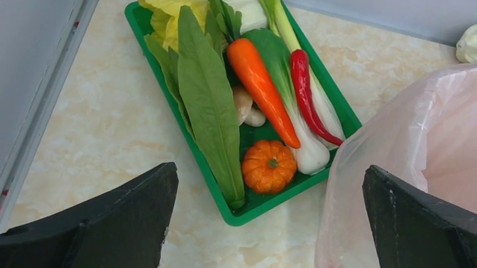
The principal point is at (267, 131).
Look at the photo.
[request] Give the red chilli's coordinates in the camera frame, in metres, with axes x right, y down, z forward.
[reply] 0.048, -0.088, 0.472
[request] What is the position of the small pumpkin relative to the gripper's fingertip point, as x, y, z in metres with camera axes x right, y down, z forward?
[reply] 0.004, 0.027, 0.301
